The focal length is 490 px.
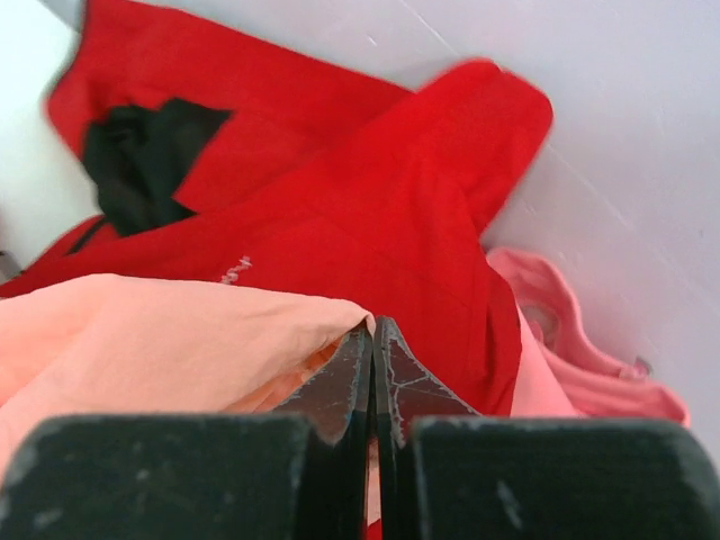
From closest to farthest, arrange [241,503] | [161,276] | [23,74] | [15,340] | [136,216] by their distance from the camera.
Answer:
[241,503], [15,340], [161,276], [136,216], [23,74]

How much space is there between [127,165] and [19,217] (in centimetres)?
10.0

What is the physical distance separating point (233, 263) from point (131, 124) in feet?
0.594

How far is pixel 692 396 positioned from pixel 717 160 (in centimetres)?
22.9

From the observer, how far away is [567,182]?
0.343 metres

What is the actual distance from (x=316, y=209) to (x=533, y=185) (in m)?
0.165

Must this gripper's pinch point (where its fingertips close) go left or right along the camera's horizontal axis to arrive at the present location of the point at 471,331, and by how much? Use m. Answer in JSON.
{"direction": "right", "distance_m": 0.056}

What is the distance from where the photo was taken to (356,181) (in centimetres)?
31.5

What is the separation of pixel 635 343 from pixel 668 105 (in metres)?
0.210

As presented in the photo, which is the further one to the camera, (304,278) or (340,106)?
(340,106)

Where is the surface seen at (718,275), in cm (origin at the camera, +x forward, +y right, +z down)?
(32.7, 25.0, 0.4)

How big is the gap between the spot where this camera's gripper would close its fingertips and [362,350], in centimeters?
3.7

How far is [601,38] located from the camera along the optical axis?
274 mm

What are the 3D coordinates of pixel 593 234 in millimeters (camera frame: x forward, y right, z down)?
(359, 176, -27)

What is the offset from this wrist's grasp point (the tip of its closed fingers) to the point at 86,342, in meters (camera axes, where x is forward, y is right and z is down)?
(0.042, -0.110, 0.011)

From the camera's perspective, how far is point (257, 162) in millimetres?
350

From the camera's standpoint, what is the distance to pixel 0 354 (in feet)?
0.647

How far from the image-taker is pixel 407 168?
1.006ft

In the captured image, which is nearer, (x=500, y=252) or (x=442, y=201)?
(x=442, y=201)

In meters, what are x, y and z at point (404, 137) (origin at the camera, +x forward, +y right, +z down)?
(0.310, 0.029, -0.084)

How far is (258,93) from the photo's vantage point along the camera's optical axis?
1.257ft

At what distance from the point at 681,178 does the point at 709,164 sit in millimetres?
17

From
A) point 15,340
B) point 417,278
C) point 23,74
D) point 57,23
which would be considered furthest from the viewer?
point 57,23

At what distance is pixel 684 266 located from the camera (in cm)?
33.5

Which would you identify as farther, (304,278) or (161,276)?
(161,276)

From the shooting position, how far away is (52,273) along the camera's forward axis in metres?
0.311

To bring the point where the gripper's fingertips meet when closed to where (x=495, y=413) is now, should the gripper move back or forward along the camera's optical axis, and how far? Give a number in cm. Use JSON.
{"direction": "forward", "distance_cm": 11.2}
